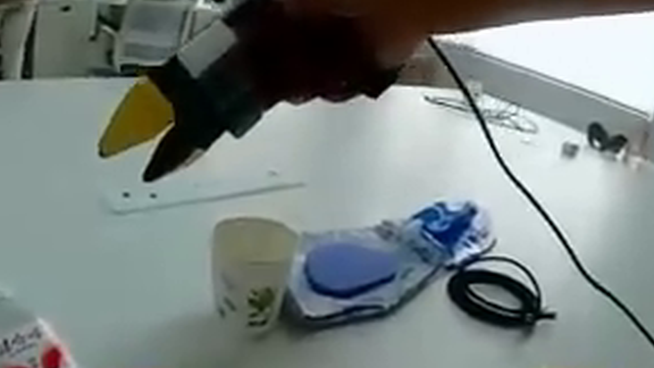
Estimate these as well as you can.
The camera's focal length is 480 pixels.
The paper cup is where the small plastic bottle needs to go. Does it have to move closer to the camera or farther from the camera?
Farther
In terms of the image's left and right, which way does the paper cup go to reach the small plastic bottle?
Left
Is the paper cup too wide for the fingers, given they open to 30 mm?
Yep
